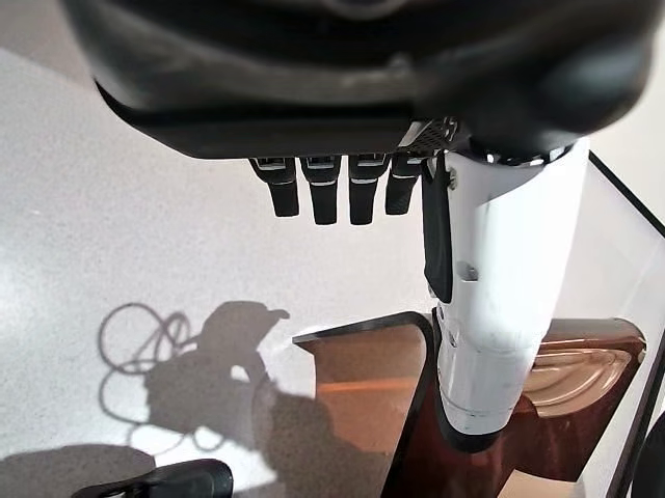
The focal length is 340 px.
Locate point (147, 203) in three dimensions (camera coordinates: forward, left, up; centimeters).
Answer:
(54.9, 31.7, 6.6)

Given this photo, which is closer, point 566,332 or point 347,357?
point 566,332

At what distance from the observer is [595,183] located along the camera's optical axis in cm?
134.8

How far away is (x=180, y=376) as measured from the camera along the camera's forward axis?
1.503ft

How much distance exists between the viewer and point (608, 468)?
691 millimetres

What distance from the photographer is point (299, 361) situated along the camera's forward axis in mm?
531

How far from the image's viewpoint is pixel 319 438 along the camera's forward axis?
48.8cm

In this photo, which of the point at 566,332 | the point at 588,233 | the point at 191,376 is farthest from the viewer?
the point at 588,233

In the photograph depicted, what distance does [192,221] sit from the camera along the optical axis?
567 mm

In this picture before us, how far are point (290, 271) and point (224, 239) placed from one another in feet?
0.411

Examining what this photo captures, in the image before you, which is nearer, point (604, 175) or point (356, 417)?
point (356, 417)

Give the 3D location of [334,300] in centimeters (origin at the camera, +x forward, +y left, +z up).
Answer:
(60.8, 1.4, -10.2)

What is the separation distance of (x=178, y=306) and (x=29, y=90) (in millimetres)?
457

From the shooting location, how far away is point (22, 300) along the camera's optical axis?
42.9cm

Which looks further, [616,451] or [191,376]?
[616,451]

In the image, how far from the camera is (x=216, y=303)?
1.714 feet

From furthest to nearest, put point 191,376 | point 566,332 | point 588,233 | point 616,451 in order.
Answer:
point 588,233 > point 616,451 > point 191,376 > point 566,332

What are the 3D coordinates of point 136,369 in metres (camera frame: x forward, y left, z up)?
(0.442, 0.269, -0.165)

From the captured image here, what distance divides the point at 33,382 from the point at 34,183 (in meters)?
0.290

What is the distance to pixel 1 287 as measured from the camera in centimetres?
42.7

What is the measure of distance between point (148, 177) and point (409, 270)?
0.521m

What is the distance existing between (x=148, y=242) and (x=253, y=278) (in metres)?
0.169

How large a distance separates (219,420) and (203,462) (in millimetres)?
51
